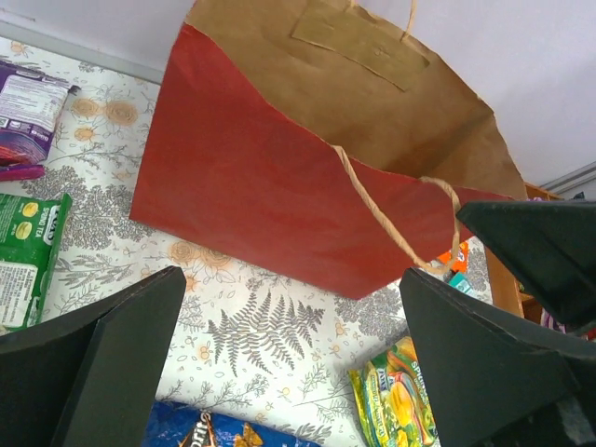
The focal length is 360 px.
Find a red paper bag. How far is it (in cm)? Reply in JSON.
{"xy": [274, 81], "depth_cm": 39.7}
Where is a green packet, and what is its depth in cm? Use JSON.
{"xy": [32, 223], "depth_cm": 35.4}
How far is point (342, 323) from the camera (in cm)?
49.4
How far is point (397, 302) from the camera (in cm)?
54.9
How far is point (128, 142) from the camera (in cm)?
45.6
